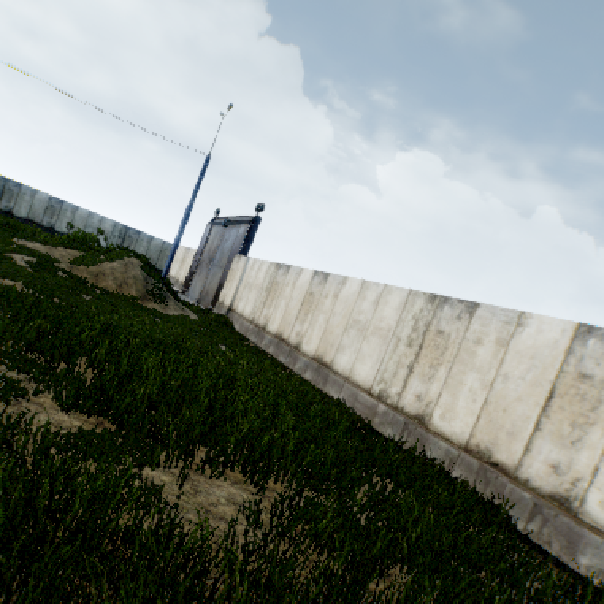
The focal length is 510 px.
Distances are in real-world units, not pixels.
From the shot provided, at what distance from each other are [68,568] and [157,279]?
19231 mm

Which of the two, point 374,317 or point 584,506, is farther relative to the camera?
point 374,317

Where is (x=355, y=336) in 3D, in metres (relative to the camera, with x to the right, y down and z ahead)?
(1.54, 1.07, 15.05)

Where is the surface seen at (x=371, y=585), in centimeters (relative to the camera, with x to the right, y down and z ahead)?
(68, 283, 495)

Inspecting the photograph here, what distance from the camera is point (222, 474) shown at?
5900 mm

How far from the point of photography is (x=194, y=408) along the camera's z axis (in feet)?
23.5

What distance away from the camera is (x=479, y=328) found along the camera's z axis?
11.0 meters

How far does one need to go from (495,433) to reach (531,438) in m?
0.77

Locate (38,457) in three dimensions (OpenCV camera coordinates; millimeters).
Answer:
(-2597, 1540, 4733)

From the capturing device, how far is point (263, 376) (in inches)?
509

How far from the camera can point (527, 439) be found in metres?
9.10

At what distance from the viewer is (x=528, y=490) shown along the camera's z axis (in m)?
8.71

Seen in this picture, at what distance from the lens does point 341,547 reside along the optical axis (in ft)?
16.3

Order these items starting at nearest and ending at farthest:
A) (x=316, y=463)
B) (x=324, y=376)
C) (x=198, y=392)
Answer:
(x=316, y=463) → (x=198, y=392) → (x=324, y=376)

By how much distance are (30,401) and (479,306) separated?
8.95m

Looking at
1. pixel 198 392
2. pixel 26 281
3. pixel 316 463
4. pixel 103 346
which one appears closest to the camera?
pixel 316 463

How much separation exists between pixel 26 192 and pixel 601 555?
4891 centimetres

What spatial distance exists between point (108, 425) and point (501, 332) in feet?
25.5

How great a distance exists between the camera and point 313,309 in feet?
59.4

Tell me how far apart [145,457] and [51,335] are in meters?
4.95

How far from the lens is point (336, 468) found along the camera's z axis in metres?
7.63

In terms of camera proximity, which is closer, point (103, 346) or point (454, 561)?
point (454, 561)

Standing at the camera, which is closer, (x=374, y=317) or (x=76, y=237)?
(x=374, y=317)
